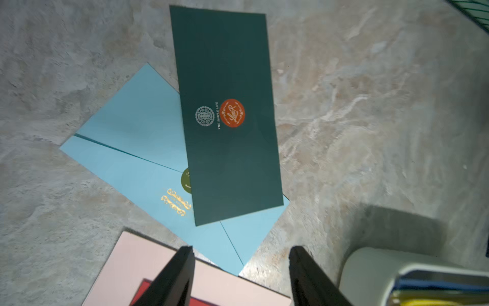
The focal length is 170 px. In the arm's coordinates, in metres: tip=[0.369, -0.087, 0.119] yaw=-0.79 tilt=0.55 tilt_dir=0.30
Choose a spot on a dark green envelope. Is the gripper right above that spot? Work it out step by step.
Dark green envelope: pixel (232, 158)
Spot straight below the gripper: (216, 204)
Error right in the image ≈ 0.019 m
Error up in the image ≈ 0.049 m
Image right, in the arm's axes = (cos(yaw), sin(yaw)) = (cos(-0.79), sin(-0.79)) = (0.704, -0.710)
Image up, in the arm's axes = (-sin(yaw), cos(yaw)) = (0.710, 0.704)
Move = error right × image right + error up × image up = 0.019 × (0.704, -0.710) + 0.049 × (0.710, 0.704) = (0.048, 0.021) m
New position = tip + move = (0.369, -0.087) + (0.048, 0.021) = (0.417, -0.066) m
Distance to move = √(0.048² + 0.021²) = 0.052 m
Lined up (within 0.02 m)? 0.052 ≥ 0.02, so no
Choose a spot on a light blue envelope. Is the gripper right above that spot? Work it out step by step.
Light blue envelope: pixel (138, 138)
Spot straight below the gripper: (216, 204)
Error right in the image ≈ -0.081 m
Error up in the image ≈ 0.069 m
Image right, in the arm's axes = (cos(yaw), sin(yaw)) = (cos(-0.79), sin(-0.79)) = (0.704, -0.710)
Image up, in the arm's axes = (-sin(yaw), cos(yaw)) = (0.710, 0.704)
Move = error right × image right + error up × image up = -0.081 × (0.704, -0.710) + 0.069 × (0.710, 0.704) = (-0.008, 0.106) m
New position = tip + move = (0.369, -0.087) + (-0.008, 0.106) = (0.361, 0.019) m
Distance to move = √((-0.008)² + 0.106²) = 0.106 m
Lined up (within 0.02 m)? 0.106 ≥ 0.02, so no
